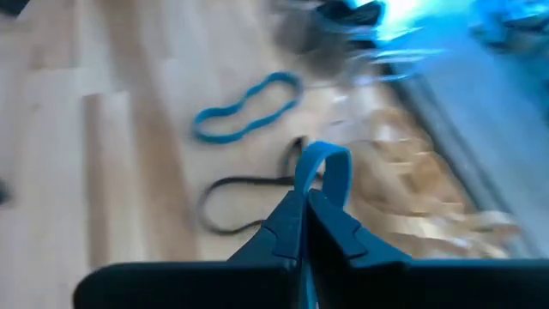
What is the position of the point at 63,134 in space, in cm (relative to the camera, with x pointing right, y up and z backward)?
(-21.1, 1.9, -26.8)

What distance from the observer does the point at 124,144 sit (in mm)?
279

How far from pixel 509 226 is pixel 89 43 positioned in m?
0.508

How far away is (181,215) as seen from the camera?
0.261 meters

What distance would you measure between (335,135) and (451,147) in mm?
165

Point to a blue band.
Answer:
(324, 167)

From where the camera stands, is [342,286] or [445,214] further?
[445,214]

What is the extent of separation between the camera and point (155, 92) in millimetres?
318

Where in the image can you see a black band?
(240, 202)

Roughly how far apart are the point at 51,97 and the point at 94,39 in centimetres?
9.4

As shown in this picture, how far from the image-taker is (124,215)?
249 millimetres

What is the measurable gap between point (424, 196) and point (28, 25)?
48.8 centimetres

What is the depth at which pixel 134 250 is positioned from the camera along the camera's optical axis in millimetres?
237

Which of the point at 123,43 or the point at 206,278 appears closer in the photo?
the point at 206,278

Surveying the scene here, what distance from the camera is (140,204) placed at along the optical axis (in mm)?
256

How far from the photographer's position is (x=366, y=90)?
1.353 feet

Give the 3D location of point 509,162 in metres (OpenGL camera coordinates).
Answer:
(0.334, -0.013, -0.401)

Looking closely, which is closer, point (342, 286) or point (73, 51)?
point (342, 286)

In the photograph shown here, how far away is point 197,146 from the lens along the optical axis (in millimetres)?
300
